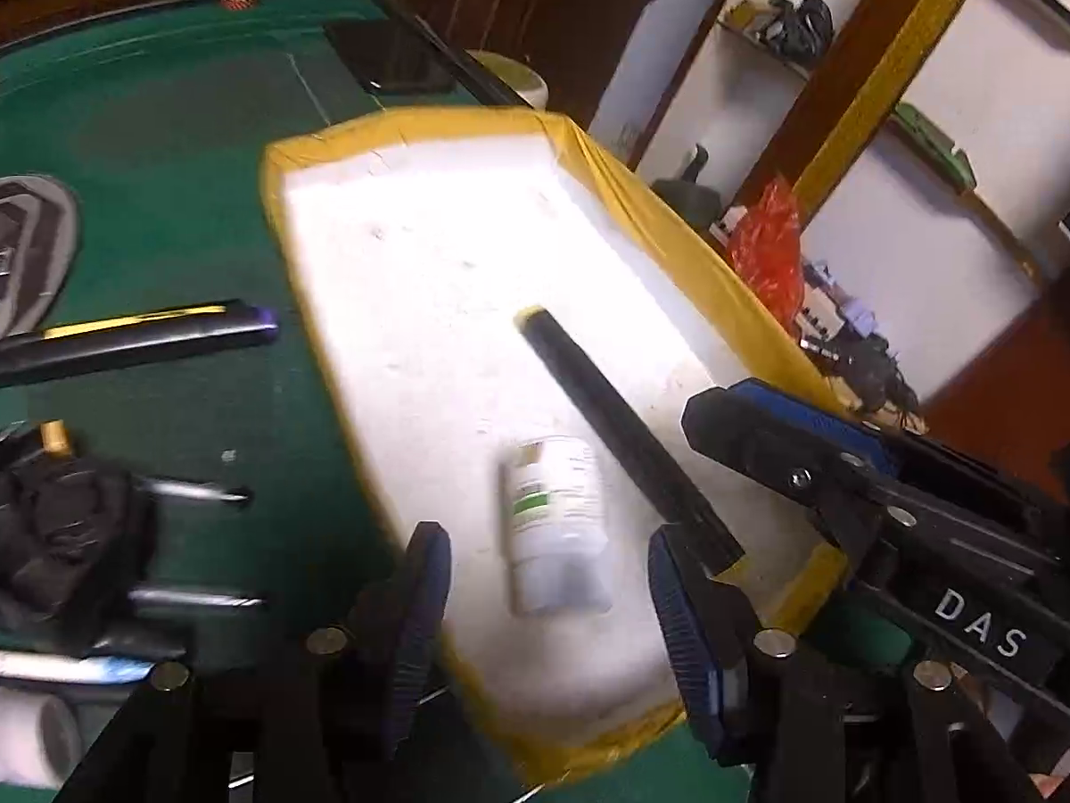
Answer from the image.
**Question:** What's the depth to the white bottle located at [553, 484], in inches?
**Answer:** Approximately 7.0 in.

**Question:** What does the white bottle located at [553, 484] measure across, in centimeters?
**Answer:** roughly 3.0 cm

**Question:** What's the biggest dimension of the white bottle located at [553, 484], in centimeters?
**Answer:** It's 5.8 cm long.

